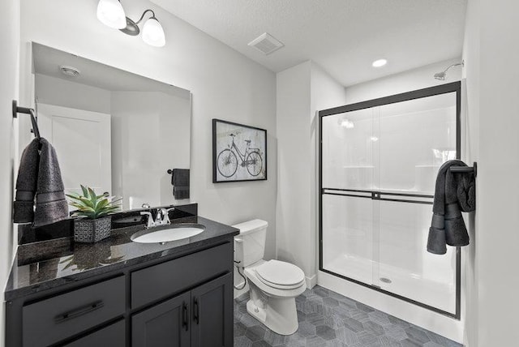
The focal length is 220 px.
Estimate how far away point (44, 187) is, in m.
0.954
